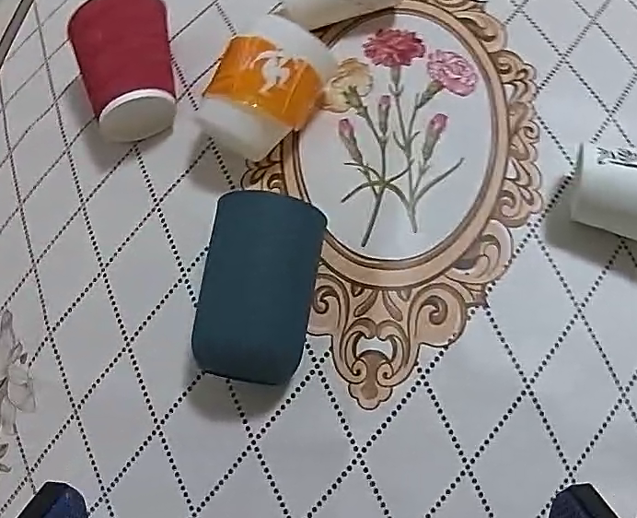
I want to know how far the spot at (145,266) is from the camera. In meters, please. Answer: 0.403 meters
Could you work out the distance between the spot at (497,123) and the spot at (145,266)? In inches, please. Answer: 11.1 inches
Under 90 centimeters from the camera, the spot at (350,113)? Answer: yes
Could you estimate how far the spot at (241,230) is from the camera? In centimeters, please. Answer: 32.8 centimeters
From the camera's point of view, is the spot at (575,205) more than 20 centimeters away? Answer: yes
